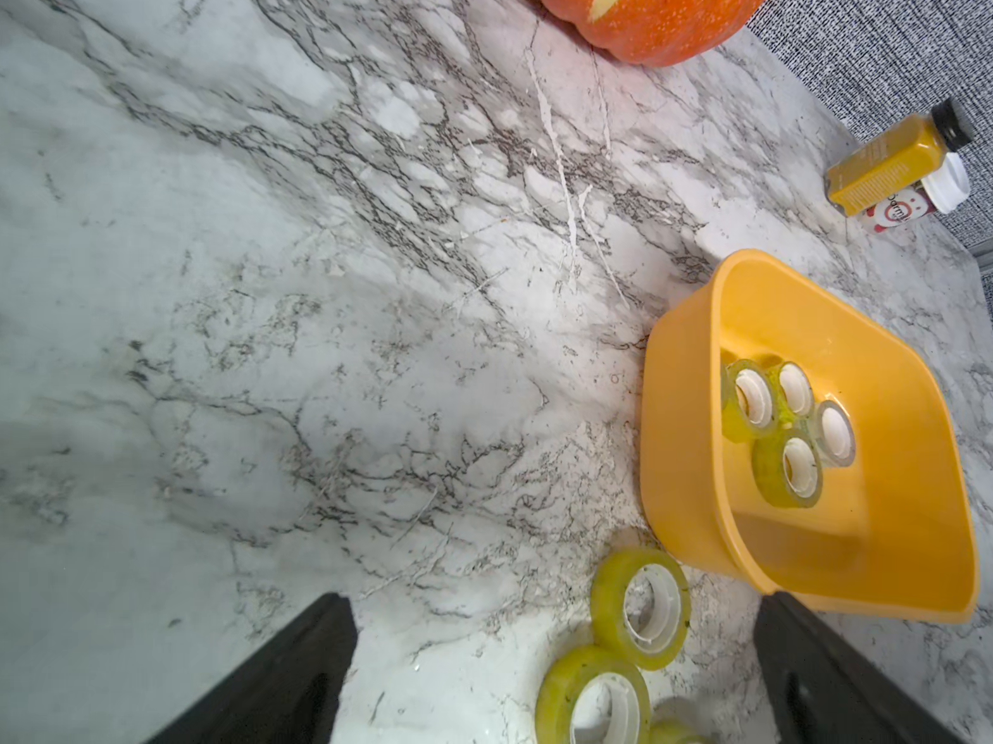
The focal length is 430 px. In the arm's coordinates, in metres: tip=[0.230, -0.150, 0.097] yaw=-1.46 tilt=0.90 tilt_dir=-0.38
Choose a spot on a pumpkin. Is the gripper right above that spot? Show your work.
Pumpkin: at (654, 25)
Where the gripper would land: (433, 568)
Error right in the image ≈ 0.091 m
Error up in the image ≈ 0.273 m
Image right, in the arm's axes = (cos(yaw), sin(yaw)) = (cos(-1.46), sin(-1.46)) = (0.111, -0.994)
Image up, in the arm's axes = (-sin(yaw), cos(yaw)) = (0.994, 0.111)
Move = error right · image right + error up · image up = 0.091 · (0.111, -0.994) + 0.273 · (0.994, 0.111) = (0.281, -0.060) m
Target = tip + move = (0.230, -0.150) + (0.281, -0.060) = (0.511, -0.210) m
Distance to move = √(0.281² + (-0.060)²) = 0.287 m
Lined up (within 0.02 m)? 0.287 ≥ 0.02, so no
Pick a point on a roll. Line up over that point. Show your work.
Roll: at (637, 571)
Where the gripper would land: (433, 568)
Error right in the image ≈ 0.087 m
Error up in the image ≈ -0.004 m
Image right, in the arm's axes = (cos(yaw), sin(yaw)) = (cos(-1.46), sin(-1.46)) = (0.111, -0.994)
Image up, in the arm's axes = (-sin(yaw), cos(yaw)) = (0.994, 0.111)
Move = error right · image right + error up · image up = 0.087 · (0.111, -0.994) + (-0.004) · (0.994, 0.111) = (0.006, -0.087) m
Target = tip + move = (0.230, -0.150) + (0.006, -0.087) = (0.236, -0.237) m
Distance to move = √(0.006² + (-0.087)²) = 0.087 m
Already lined up (within 0.02 m)? 0.087 ≥ 0.02, so no
